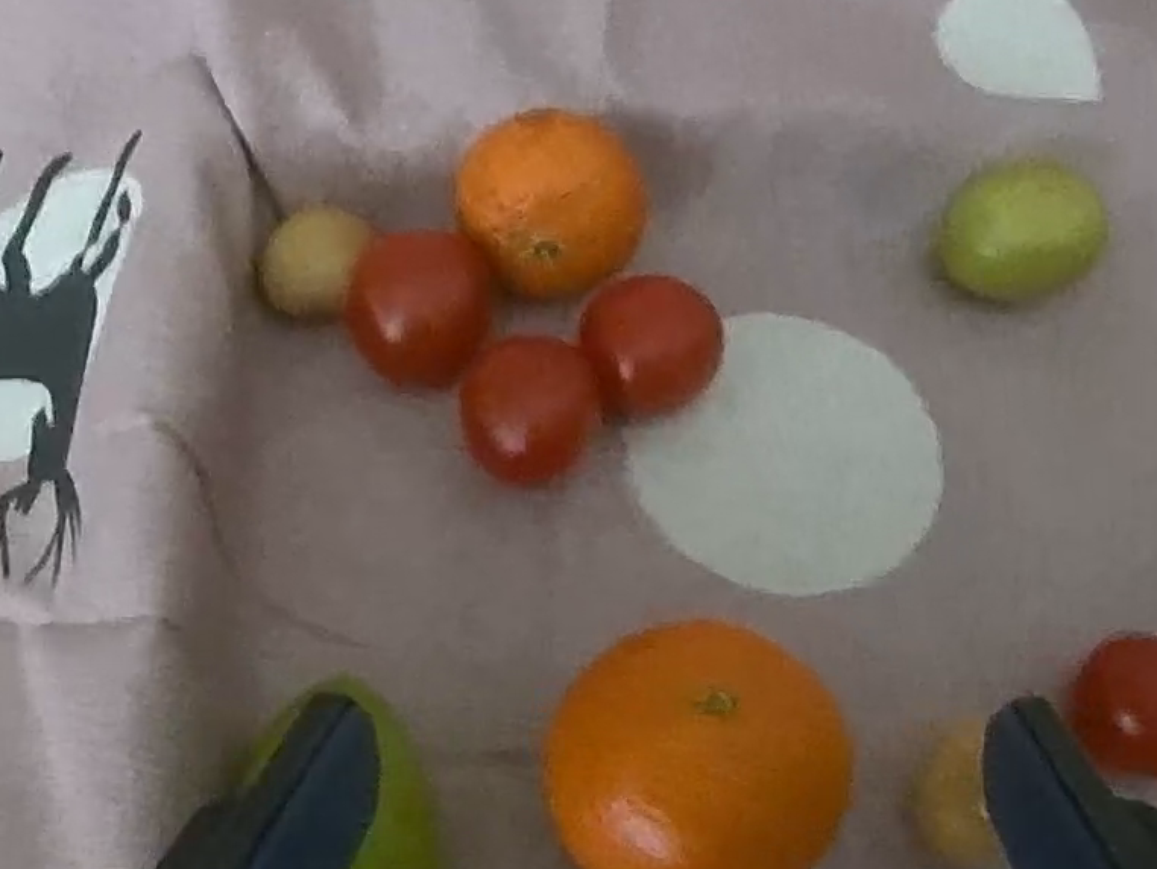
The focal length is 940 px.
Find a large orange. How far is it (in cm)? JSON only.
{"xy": [697, 766], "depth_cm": 11.7}
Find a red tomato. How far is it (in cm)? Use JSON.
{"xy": [1142, 705], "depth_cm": 14.9}
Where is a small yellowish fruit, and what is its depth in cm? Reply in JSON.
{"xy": [945, 796], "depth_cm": 13.9}
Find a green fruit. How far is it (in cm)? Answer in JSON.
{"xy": [1024, 230], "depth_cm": 20.5}
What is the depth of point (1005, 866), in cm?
14.8
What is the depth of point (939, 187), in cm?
22.8
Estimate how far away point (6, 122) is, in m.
0.171
